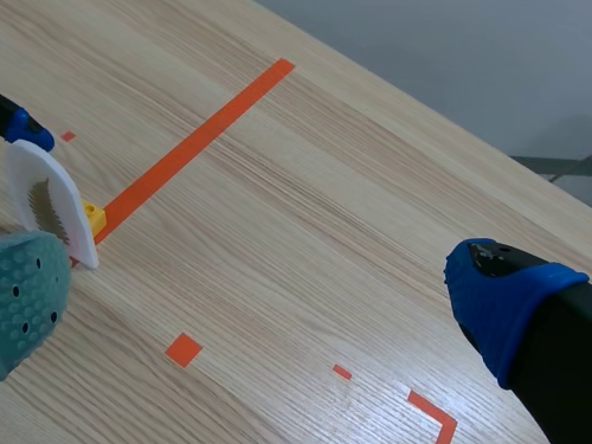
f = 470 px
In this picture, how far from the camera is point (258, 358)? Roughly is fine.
Point (258, 358) sits about 34cm away.
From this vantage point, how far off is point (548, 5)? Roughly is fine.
That's 105cm.
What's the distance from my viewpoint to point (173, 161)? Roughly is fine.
I'd estimate 42cm.
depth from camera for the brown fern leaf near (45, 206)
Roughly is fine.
About 30cm.
